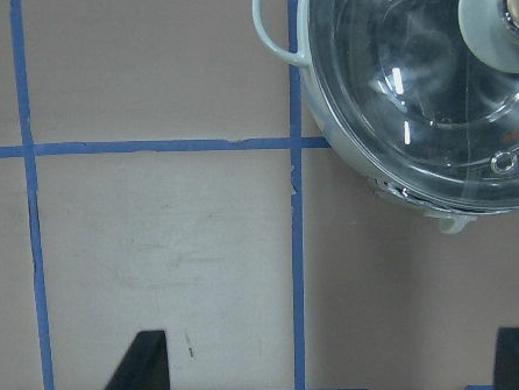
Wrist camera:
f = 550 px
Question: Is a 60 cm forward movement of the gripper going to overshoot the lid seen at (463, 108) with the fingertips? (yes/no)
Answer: yes

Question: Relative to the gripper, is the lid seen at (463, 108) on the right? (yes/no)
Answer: yes

